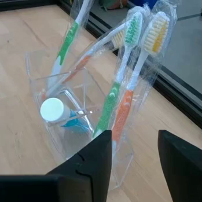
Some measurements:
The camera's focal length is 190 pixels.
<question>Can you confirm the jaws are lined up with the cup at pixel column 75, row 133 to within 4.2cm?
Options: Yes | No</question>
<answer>No</answer>
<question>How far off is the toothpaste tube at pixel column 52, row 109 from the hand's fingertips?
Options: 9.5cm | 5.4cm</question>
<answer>9.5cm</answer>
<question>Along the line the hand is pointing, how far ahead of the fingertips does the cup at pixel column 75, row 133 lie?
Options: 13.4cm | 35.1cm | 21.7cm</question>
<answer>13.4cm</answer>
